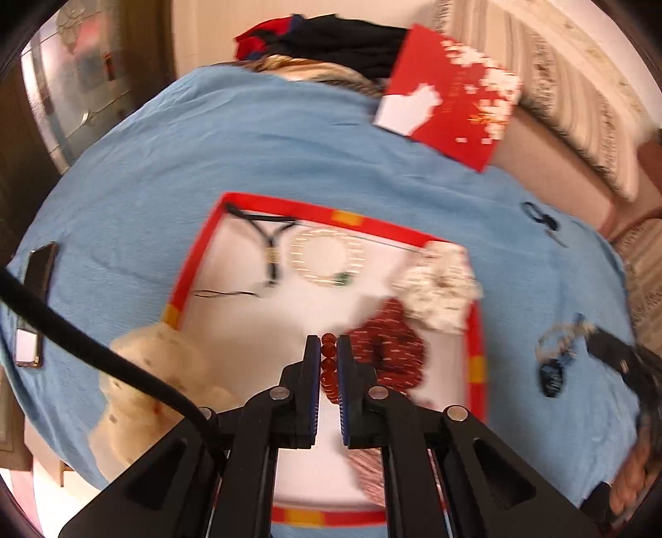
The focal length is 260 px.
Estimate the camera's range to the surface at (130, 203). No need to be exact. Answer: 0.23 meters
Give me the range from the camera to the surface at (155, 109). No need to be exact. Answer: 0.34 meters
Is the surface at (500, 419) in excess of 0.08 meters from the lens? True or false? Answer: True
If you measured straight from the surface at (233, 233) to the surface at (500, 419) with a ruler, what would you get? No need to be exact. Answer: 0.34 meters
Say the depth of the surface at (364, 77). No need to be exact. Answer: 0.44 meters
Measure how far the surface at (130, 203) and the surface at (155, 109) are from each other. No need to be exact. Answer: 0.29 meters
